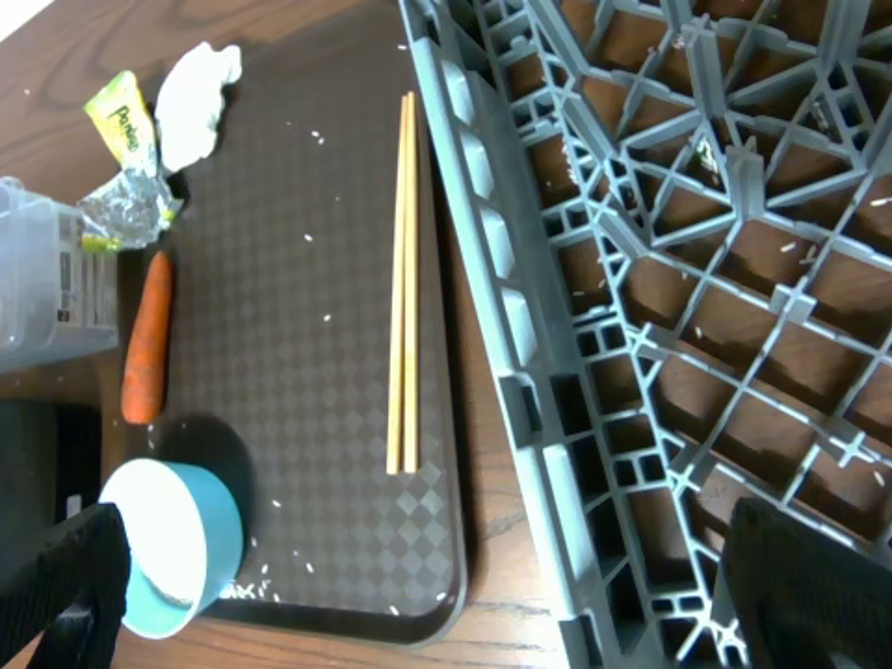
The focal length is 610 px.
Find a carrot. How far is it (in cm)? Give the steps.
Pixel: (149, 333)
Opposite edges: (139, 421), (156, 253)
Size in the image = sqrt((156 - 139)**2 + (421 - 253)**2) = 169 px
Actual size ~ 13.3 cm
Depth = focal length * actual size / size in the image = 610 * 13.3 / 169 = 48.0 cm
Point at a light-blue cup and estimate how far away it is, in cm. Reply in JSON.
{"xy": [170, 575], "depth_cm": 44.2}
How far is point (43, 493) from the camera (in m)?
0.507
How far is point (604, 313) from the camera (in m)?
0.308
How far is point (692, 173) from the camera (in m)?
0.298
